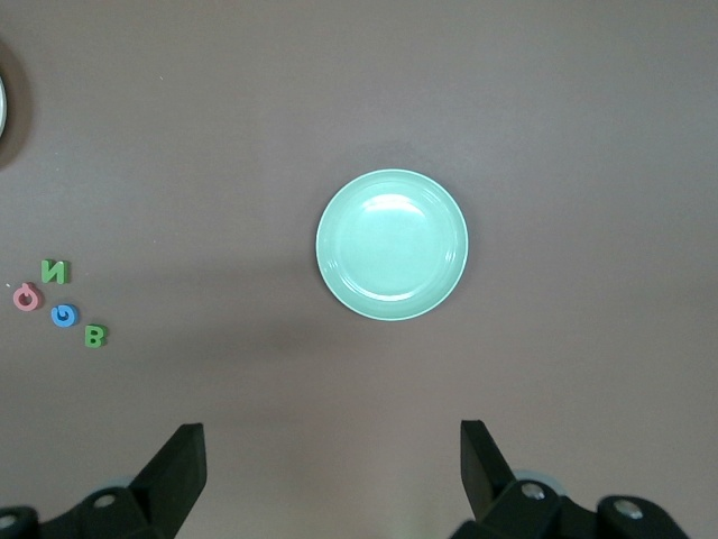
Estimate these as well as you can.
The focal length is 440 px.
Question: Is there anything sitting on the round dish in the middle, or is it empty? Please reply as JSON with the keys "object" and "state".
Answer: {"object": "round dish", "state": "empty"}

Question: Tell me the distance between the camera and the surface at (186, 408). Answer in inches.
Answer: 24.4

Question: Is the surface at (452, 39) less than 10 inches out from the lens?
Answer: No.

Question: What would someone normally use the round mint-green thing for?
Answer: Serving or holding food

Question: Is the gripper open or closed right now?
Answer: The gripper is open, with a wide gap between its two black fingers.

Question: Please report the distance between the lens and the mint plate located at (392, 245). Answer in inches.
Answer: 23.0

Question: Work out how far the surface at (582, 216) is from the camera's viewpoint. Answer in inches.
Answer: 23.0

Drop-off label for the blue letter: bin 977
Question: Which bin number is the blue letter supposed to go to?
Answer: The blue letter should go to bin 977.

